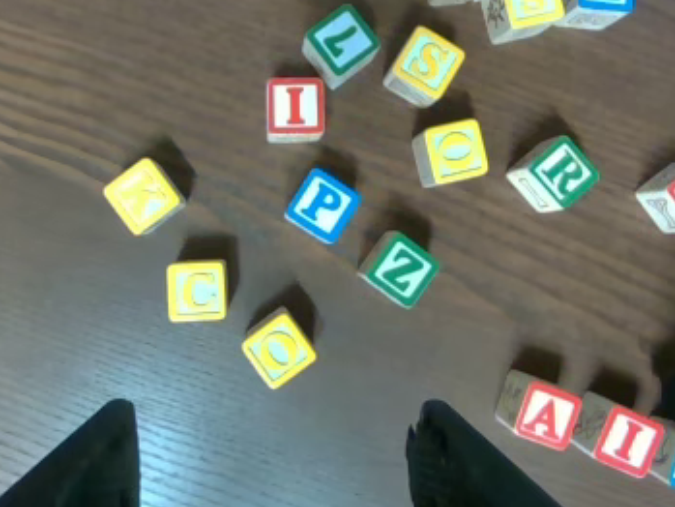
If this photo were mirrored top-to-bottom, would the green block at (x=401, y=269) appear on the left or right of the yellow block at (x=279, y=351)?
right
In a left-right flipped copy of this image, is the gripper to the left or right of the green block at (x=401, y=269)?
right
If rows were numbered upward starting from the bottom edge, which of the yellow block at (x=279, y=351) or the blue block at (x=323, y=208) would be in a higher-numbered row?
the blue block
In a Cartesian frame with y pointing up over the image, would subtracting the y of the green block at (x=401, y=269) from the y of the yellow block at (x=279, y=351) give a positive or negative number?
negative
